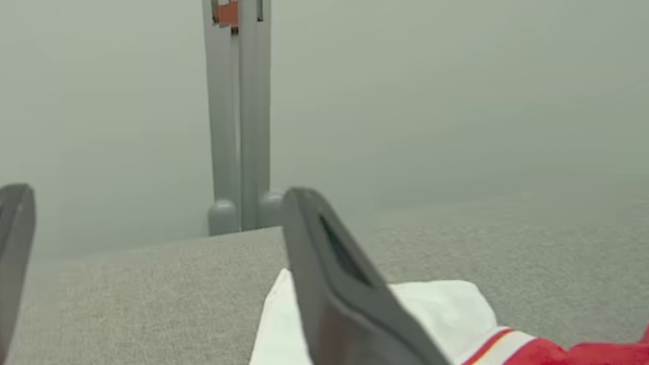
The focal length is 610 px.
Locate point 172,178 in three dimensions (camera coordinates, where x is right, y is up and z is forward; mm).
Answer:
(-188, 6, 748)

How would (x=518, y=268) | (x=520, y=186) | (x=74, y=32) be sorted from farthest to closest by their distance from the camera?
1. (x=520, y=186)
2. (x=74, y=32)
3. (x=518, y=268)

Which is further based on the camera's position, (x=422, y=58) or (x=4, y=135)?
(x=422, y=58)

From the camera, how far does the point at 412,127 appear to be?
2.812 feet

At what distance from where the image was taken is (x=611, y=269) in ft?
1.446

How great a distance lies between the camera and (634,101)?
3.231 ft

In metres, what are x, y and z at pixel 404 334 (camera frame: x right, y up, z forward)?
(0.009, -0.019, 0.081)

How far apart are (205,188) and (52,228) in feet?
0.666

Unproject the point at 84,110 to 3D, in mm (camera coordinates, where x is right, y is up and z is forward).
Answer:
(-274, 86, 664)

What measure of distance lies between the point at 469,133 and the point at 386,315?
2.744ft

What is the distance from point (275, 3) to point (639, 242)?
0.427 m

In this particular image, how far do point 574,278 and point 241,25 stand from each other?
0.440 meters

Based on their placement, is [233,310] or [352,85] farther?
[352,85]

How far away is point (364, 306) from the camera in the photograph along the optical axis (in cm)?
8.4

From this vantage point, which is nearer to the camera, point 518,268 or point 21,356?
point 21,356

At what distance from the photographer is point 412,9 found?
30.81 inches

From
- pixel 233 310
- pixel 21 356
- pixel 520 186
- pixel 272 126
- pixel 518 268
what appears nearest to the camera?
pixel 21 356

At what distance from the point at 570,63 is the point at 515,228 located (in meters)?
0.497

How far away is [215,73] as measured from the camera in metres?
0.717

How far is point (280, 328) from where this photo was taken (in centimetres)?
35.4

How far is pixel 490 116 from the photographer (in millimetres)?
897

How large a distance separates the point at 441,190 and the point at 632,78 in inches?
11.76

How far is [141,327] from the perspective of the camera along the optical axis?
1.152ft
